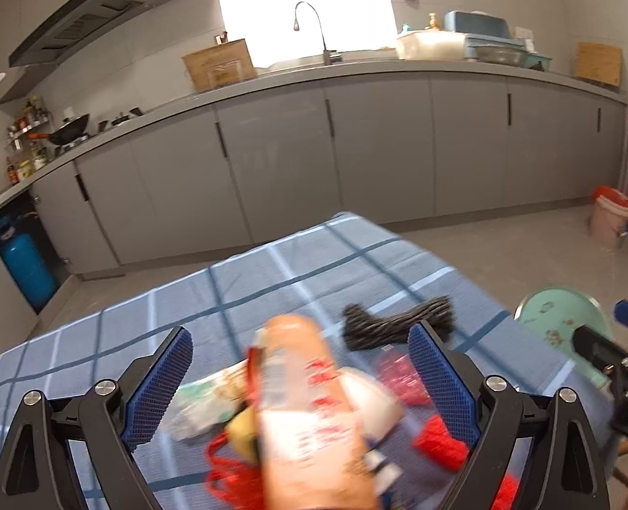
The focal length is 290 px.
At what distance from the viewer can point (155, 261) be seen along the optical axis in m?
1.378

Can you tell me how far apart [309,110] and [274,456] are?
1.092 m

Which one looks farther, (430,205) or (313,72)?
(430,205)

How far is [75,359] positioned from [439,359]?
46.5cm

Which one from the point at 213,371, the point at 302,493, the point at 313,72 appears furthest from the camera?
the point at 313,72

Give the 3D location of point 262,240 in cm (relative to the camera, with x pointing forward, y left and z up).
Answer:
(132.0, 23.5, 6.5)

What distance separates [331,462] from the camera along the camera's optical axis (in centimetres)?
11.9

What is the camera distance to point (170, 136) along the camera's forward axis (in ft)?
3.353

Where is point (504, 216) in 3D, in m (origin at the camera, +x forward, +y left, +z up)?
(1.285, -1.004, 0.192)

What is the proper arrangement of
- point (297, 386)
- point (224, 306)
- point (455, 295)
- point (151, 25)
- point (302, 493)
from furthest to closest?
point (151, 25) > point (224, 306) > point (455, 295) > point (297, 386) > point (302, 493)

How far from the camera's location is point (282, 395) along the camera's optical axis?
17.3 centimetres

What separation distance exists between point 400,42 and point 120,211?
5.079ft

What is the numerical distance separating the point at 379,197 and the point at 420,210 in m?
0.214

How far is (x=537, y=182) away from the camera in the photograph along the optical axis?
116.0 centimetres

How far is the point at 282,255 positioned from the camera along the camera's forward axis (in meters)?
0.448

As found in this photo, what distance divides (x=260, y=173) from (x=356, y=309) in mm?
961

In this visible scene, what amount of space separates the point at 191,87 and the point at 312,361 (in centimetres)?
171.5

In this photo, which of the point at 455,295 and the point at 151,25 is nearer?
the point at 455,295

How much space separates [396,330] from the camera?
277 mm

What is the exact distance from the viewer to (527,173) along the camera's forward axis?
1.133 metres

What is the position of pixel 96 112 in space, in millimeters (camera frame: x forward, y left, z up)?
(1360, 1439, 947)

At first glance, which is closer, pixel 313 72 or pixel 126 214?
pixel 313 72

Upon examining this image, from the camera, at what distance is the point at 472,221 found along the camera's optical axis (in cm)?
129.9
